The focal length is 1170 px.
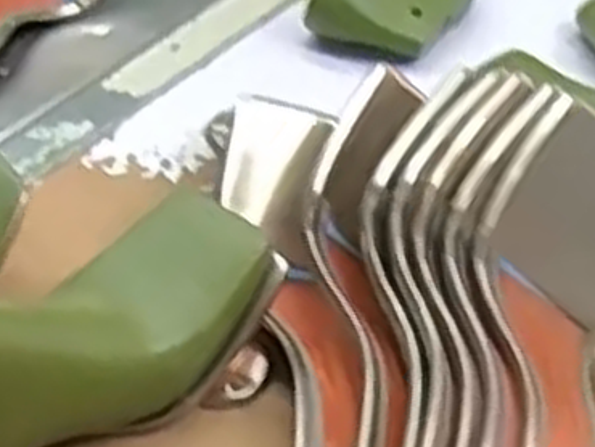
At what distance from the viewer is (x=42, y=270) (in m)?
0.570

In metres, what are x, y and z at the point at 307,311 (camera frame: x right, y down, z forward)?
(0.005, 0.039, 0.524)

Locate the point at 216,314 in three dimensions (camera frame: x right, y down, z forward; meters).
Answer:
(-0.034, 0.038, 0.486)

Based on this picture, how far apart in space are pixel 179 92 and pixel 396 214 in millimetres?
235

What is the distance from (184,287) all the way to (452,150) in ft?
0.428

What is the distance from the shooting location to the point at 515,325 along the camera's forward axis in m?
0.501

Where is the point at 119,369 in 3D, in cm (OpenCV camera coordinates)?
(-6.9, 5.7, 45.3)

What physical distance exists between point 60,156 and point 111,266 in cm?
16.0

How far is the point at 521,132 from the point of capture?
0.523m

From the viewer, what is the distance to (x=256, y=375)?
51.9cm

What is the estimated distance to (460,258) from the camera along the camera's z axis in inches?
19.89

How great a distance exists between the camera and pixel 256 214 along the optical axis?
0.565 meters

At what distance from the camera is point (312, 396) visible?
481 mm

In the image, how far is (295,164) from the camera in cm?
57.1

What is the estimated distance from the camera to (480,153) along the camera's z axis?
520mm

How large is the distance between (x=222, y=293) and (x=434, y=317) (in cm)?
8.8

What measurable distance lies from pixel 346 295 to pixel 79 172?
0.208 meters
